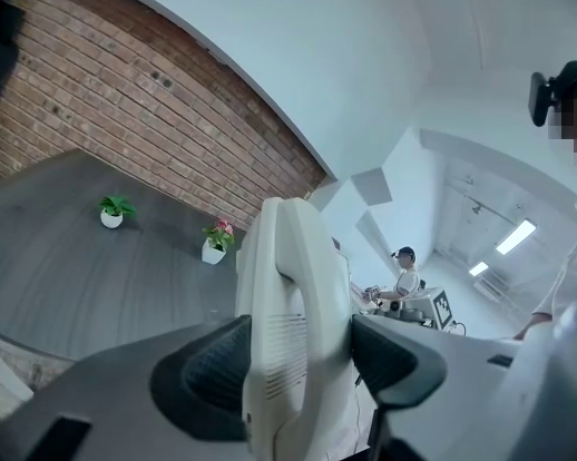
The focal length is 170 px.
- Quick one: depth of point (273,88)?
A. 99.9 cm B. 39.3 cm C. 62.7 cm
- C
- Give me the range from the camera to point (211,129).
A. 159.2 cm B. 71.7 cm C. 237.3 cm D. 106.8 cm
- B
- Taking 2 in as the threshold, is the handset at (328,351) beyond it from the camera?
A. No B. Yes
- B
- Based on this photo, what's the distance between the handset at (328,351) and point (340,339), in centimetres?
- 0.9 cm
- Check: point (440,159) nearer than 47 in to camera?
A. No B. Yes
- A
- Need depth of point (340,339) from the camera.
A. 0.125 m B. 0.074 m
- B
